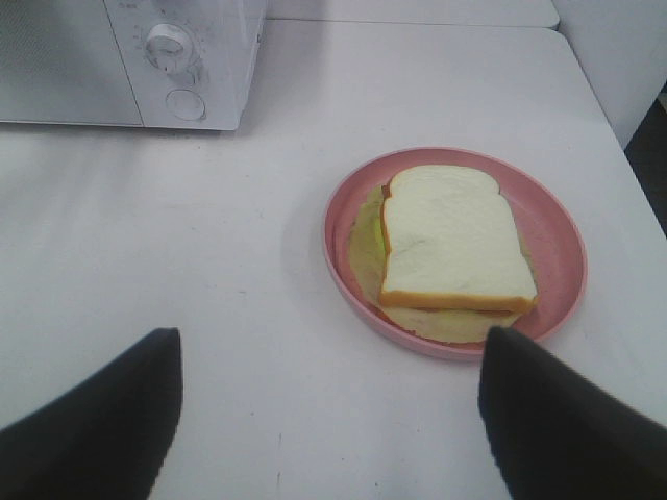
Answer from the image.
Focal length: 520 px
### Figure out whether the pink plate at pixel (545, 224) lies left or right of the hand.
Right.

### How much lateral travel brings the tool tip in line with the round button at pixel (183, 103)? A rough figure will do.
132 mm left.

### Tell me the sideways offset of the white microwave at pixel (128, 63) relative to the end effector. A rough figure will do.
171 mm left.

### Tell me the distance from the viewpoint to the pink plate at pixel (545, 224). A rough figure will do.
456 mm.

